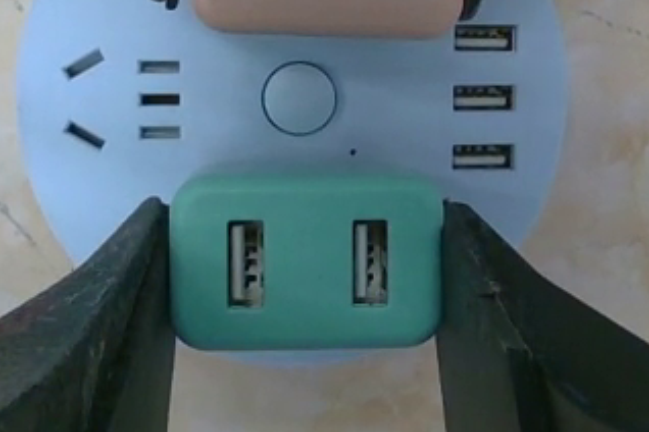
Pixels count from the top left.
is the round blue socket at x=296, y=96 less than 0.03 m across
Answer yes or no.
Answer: Yes
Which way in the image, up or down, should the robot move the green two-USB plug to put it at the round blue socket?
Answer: up
